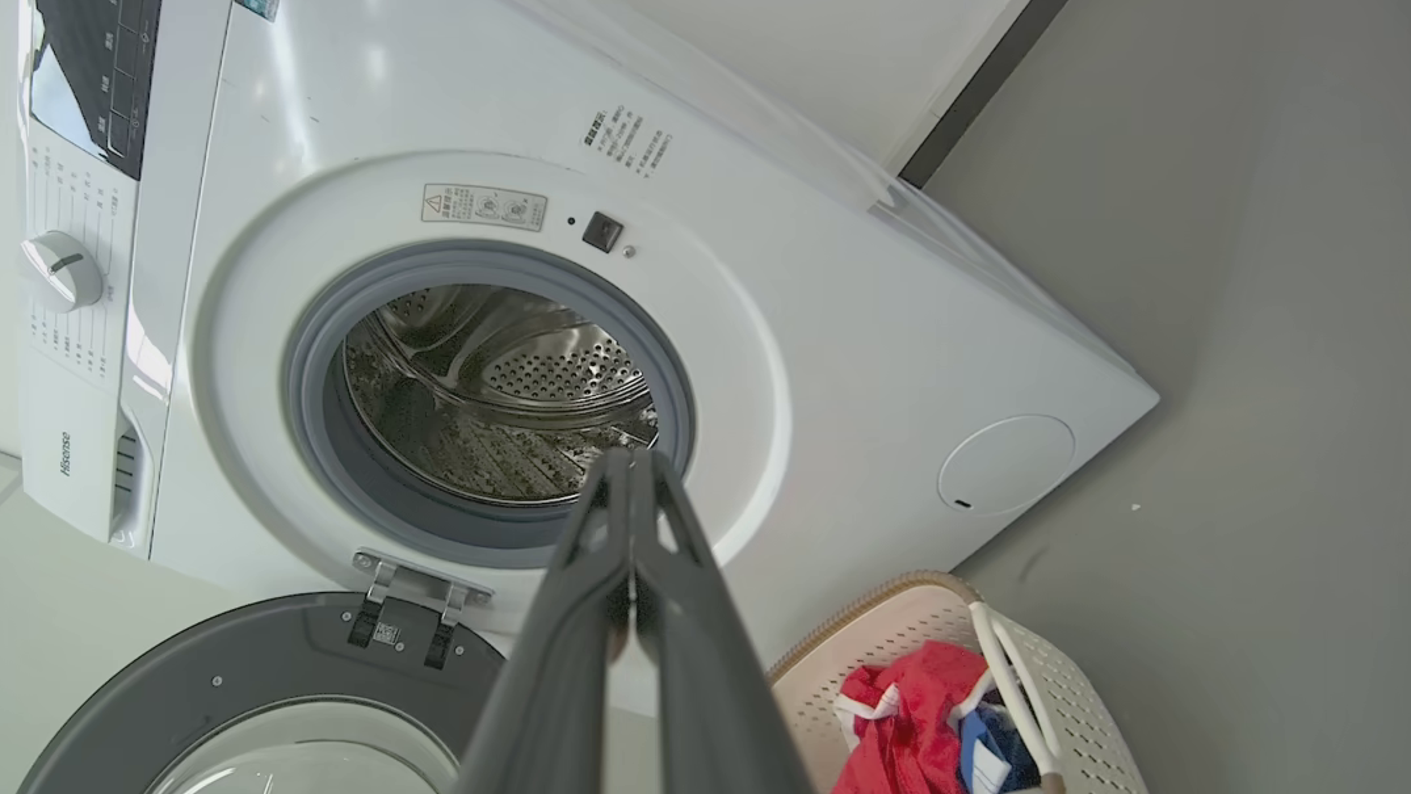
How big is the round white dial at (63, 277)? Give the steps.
Physical span ≈ 5.4 cm
Edge pixels: (47, 232), (75, 309)
Span in pixels = √((75 - 47)² + (309 - 232)²) = 82 px
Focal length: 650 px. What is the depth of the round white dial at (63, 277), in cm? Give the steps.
Distance = focal length · physical span / span in pixels = 650 · 5.4 / 82 = 42.8 cm
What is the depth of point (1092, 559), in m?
0.540
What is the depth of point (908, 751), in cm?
50.8
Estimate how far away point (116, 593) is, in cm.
109.5
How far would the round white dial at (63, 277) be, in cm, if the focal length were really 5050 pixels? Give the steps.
Distance = focal length · physical span / span in pixels = 5050 · 5.4 / 82 = 332.6 cm
